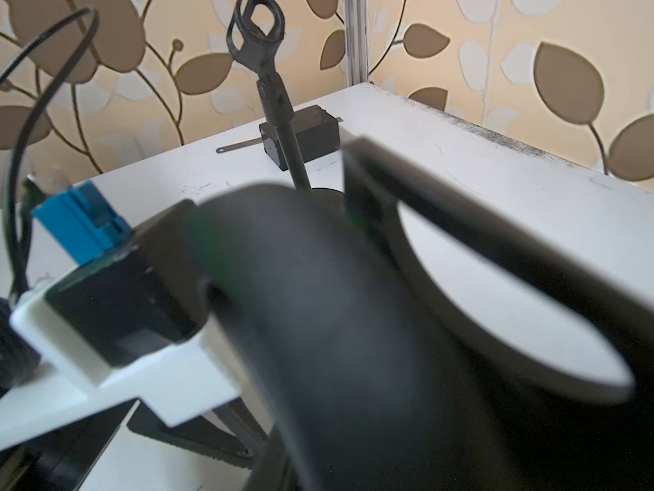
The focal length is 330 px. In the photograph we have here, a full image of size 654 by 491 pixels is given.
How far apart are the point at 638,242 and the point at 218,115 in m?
0.654

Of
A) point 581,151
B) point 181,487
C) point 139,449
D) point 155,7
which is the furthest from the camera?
point 155,7

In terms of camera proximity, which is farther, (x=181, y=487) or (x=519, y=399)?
(x=181, y=487)

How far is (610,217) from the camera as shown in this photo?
35.2 centimetres

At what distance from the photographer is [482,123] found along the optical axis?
536 mm

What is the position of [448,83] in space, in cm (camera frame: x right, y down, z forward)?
(21.1, -26.4, 55.9)

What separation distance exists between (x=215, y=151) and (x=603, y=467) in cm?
57.5

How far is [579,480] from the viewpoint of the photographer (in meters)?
0.066

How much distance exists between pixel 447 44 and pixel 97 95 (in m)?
0.574

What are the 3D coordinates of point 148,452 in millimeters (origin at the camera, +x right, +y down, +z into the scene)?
(-40, 42, 78)

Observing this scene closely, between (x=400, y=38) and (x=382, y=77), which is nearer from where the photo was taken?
(x=400, y=38)

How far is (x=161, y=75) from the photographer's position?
56.1cm

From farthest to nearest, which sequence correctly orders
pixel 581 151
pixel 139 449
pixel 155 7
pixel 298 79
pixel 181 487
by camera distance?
pixel 298 79 → pixel 155 7 → pixel 581 151 → pixel 181 487 → pixel 139 449

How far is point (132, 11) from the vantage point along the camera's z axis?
1.640ft

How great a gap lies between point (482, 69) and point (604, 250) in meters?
0.315

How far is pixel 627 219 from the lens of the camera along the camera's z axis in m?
0.346

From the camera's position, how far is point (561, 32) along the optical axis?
39.2 centimetres

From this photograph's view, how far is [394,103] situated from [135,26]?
1.454 ft

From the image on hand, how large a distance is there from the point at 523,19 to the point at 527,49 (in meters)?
0.036

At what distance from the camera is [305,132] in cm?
47.4

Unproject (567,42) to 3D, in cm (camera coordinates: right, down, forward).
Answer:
(30.0, -23.6, 39.1)

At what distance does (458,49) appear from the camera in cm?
51.6

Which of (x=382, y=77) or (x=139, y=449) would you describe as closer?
(x=139, y=449)
